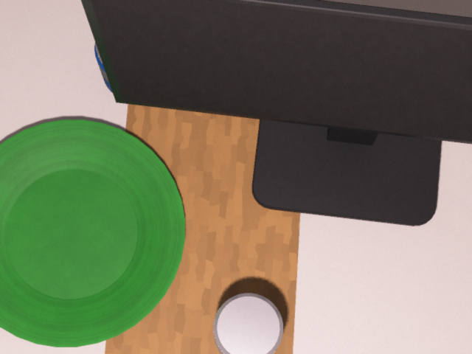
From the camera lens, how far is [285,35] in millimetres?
920

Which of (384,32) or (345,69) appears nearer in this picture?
(384,32)

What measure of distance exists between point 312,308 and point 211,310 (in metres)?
0.12

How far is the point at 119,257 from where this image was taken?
48.79 inches

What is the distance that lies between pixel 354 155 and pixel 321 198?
2.63 inches

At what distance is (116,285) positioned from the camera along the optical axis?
123.0 centimetres

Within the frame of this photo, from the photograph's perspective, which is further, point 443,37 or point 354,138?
point 354,138

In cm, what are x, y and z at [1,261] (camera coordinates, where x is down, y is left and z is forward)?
(9.8, 27.3, 123.4)

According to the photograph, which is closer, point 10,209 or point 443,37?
point 443,37

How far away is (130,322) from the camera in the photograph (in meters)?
1.21

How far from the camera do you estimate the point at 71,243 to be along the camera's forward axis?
1242 mm

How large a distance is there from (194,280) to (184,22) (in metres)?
0.41

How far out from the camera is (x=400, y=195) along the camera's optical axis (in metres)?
1.25

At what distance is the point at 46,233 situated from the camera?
1.25 m

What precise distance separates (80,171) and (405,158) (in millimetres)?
388

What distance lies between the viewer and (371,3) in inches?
51.97

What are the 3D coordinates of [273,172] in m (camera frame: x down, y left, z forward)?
(-0.006, -0.045, 1.258)

